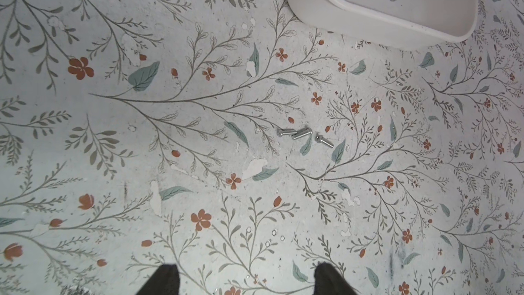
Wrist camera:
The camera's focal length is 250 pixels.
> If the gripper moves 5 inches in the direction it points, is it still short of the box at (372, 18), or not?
Yes
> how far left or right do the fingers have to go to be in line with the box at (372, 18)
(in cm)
Probably 11.9 centimetres right.
